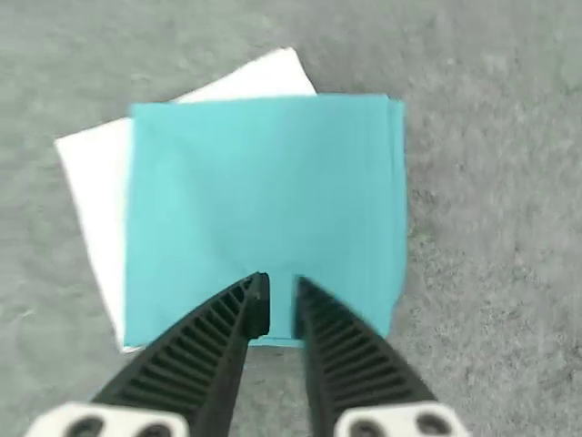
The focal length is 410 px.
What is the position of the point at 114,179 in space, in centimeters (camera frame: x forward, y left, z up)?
(26.2, 10.9, 2.2)

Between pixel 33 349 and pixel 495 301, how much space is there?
0.29m

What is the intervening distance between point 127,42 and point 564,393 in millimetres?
366

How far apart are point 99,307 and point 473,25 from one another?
1.040 feet

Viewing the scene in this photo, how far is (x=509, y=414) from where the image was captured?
24.3 cm

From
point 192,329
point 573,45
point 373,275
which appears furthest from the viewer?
point 573,45

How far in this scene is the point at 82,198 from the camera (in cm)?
26.4

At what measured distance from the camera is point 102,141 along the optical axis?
0.27 meters

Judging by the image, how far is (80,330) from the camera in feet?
0.85

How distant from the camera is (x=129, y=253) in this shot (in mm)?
230

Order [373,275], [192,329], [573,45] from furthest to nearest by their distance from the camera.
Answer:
[573,45]
[373,275]
[192,329]

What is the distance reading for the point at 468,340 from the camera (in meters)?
0.25

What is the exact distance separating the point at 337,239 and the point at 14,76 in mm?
254

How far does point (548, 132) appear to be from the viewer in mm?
279

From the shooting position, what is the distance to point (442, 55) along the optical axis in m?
0.29

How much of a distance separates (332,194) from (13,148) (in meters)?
0.22

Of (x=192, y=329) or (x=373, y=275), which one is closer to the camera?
(x=192, y=329)

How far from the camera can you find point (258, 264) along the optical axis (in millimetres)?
227

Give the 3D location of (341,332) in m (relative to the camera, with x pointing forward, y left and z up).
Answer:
(0.104, -0.014, -0.030)

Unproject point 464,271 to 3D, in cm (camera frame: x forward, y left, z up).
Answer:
(26.1, -11.2, -3.6)

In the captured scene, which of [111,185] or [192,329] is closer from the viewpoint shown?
[192,329]

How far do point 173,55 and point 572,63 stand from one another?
281 mm
